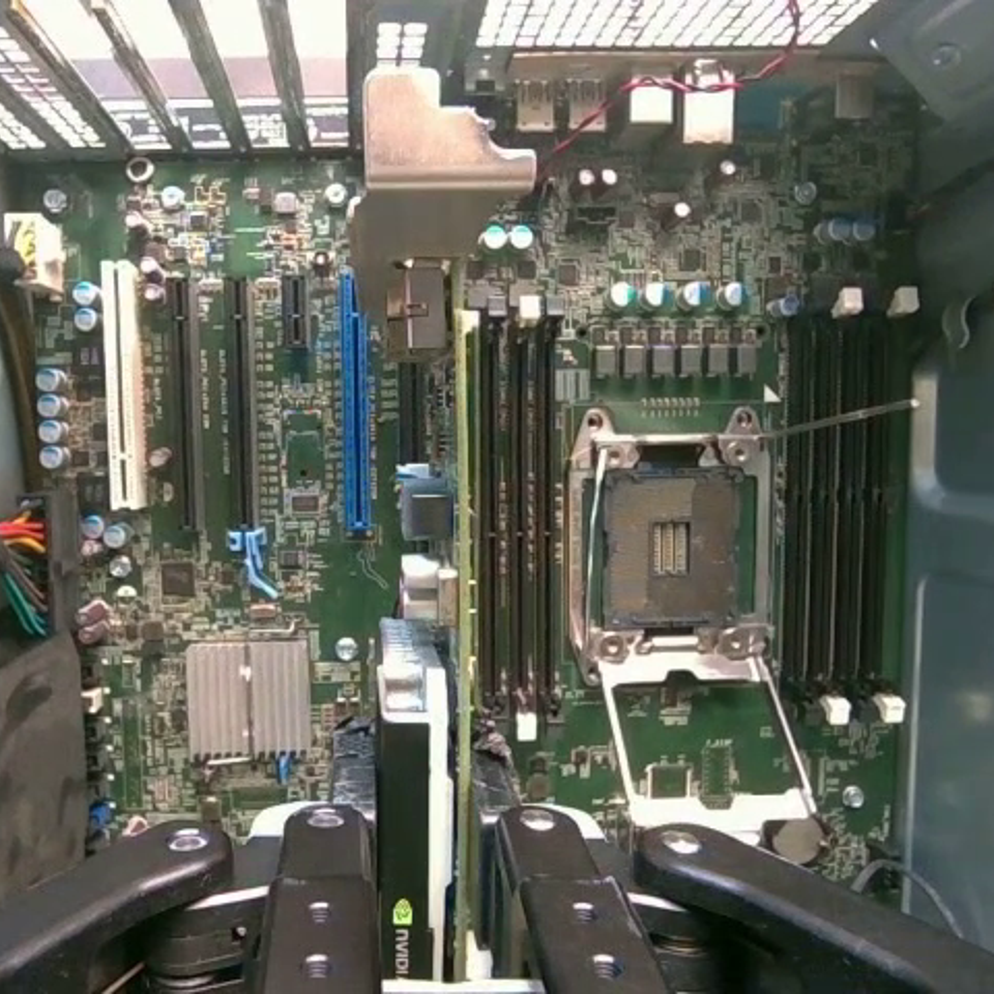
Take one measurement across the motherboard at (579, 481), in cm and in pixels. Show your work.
Physical span ~ 31.3 cm
Opposite edges: (55, 472), (900, 488)
Span in the image = sqrt((900 - 55)**2 + (488 - 472)**2) = 845 px
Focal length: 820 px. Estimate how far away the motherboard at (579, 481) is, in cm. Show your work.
Depth = focal length * physical span / span in the image = 820 * 31.3 / 845 = 30.4 cm
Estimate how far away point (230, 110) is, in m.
0.250
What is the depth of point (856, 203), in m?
0.295
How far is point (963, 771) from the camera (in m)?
0.281
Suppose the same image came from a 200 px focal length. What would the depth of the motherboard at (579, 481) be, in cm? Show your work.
Depth = focal length * physical span / span in the image = 200 * 31.3 / 845 = 7.4 cm
